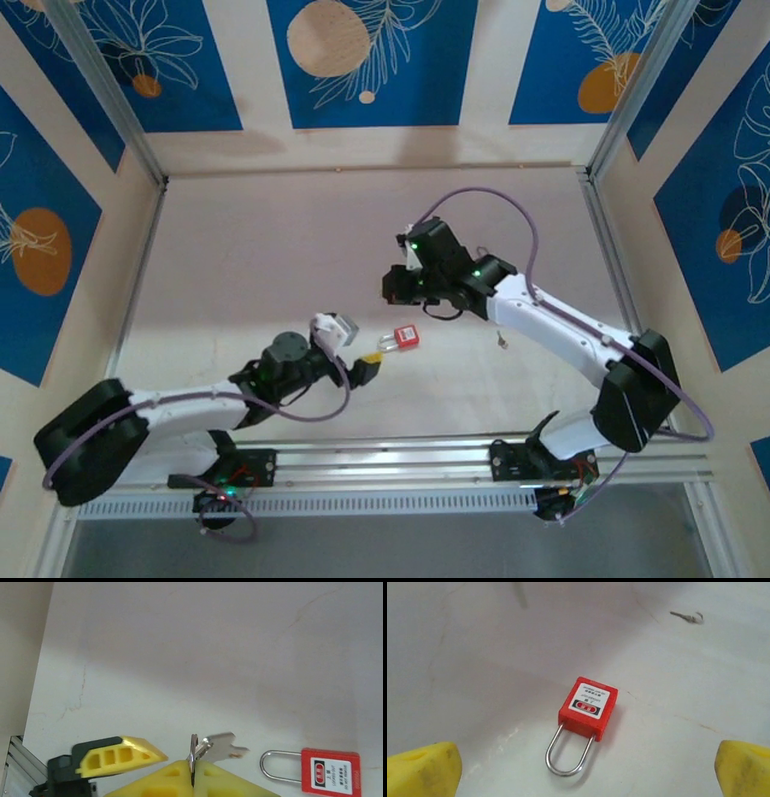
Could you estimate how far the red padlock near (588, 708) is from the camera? 22.0 centimeters
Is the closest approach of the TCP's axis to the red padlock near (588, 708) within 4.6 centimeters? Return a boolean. false
